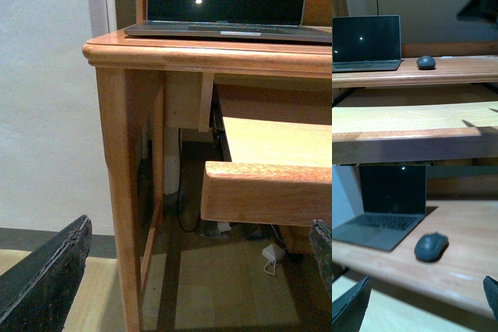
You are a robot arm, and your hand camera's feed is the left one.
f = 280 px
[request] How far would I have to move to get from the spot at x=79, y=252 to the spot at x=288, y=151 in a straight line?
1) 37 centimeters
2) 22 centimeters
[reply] 2
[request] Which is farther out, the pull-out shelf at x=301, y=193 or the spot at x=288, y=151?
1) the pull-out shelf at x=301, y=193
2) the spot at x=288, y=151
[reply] 2
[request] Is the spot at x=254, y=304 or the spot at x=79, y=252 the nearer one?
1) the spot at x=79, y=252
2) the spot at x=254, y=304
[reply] 1
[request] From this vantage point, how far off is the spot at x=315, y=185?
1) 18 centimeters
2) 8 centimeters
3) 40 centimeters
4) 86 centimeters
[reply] 1
